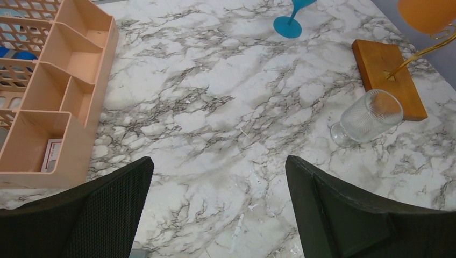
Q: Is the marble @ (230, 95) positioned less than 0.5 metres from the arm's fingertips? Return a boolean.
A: True
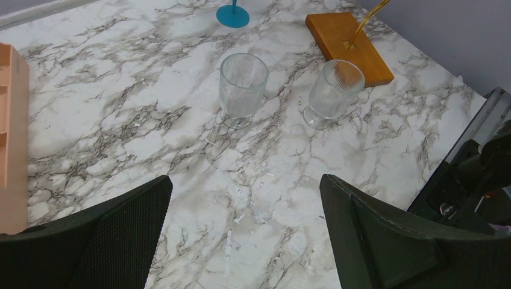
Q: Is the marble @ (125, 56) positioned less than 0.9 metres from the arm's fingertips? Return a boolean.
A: True
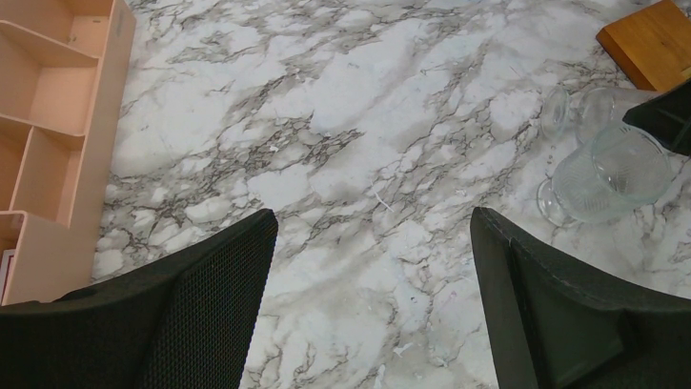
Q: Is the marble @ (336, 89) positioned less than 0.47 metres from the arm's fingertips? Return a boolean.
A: True
